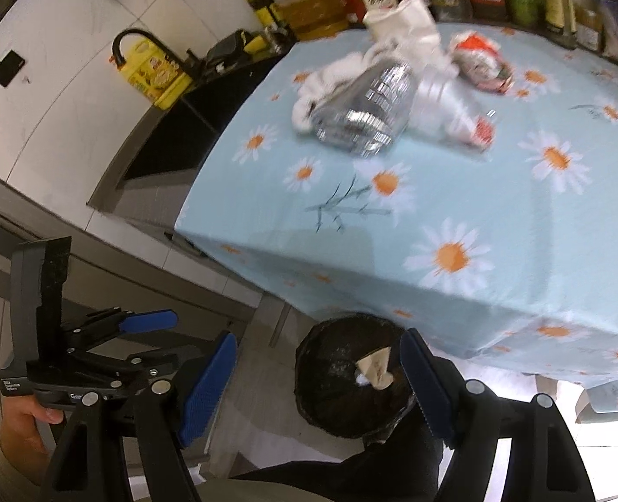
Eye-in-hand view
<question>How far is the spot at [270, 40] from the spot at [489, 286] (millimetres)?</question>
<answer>around 558mm</answer>
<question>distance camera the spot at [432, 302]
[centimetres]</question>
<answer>around 17cm</answer>
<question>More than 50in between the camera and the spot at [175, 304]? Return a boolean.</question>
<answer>false</answer>
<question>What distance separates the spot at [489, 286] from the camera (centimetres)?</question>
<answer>around 13cm</answer>
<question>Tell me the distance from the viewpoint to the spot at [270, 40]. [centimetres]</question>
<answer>around 41cm</answer>
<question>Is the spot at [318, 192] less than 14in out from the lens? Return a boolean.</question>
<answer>true</answer>
